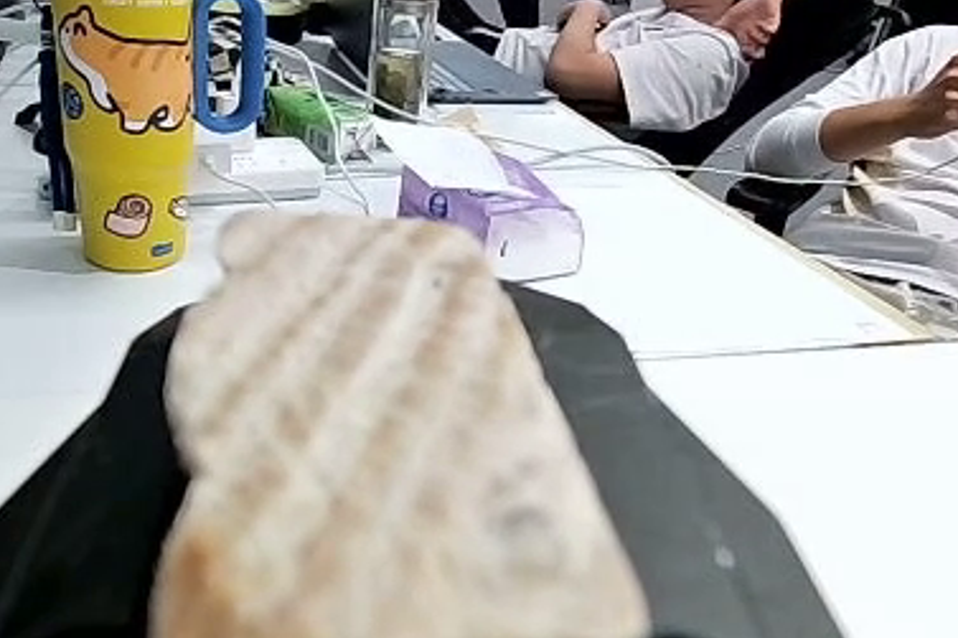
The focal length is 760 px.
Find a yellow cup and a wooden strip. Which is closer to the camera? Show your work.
Yellow cup: pixel (128, 11), depth ≈ 44.3 cm
Wooden strip: pixel (397, 601), depth ≈ 5.4 cm
Compare the depths: 5.4 < 44.3
Answer: wooden strip
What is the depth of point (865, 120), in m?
0.963
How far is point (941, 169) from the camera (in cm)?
102.7
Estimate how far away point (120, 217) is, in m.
0.505
